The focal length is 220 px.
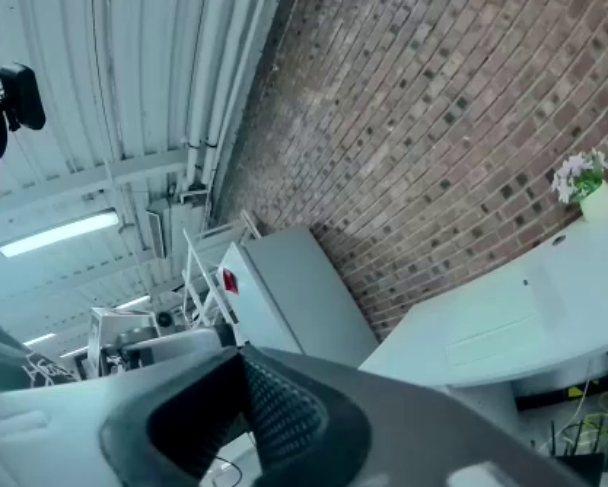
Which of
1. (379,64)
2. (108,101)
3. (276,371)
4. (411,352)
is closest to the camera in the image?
(276,371)

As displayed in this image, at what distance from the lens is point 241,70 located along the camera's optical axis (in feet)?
4.015

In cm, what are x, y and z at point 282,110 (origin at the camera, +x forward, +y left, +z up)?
(136.4, 10.7, 90.3)

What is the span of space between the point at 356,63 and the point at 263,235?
1529mm

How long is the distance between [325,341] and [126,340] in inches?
44.45

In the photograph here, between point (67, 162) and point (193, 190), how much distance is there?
1253mm

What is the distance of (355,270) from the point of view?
141.6 cm

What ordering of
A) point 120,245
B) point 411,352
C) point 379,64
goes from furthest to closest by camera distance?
point 120,245 → point 379,64 → point 411,352

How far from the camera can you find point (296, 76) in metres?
1.183

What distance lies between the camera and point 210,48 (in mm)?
976

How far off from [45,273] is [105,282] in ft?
3.446

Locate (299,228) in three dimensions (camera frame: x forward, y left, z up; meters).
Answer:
(1.464, 0.027, 0.100)

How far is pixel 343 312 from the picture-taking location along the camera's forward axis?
4.300 feet

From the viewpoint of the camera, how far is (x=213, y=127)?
4.967ft

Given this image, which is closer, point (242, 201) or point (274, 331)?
point (274, 331)

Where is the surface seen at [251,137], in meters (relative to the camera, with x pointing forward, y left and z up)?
(1.675, 0.397, 0.879)

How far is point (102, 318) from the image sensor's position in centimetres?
15.1

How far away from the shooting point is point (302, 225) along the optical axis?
149.8 centimetres

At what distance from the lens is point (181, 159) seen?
6.128 ft

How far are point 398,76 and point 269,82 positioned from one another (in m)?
0.901

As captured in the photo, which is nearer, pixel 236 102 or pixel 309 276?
pixel 309 276

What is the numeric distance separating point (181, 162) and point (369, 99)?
1760mm
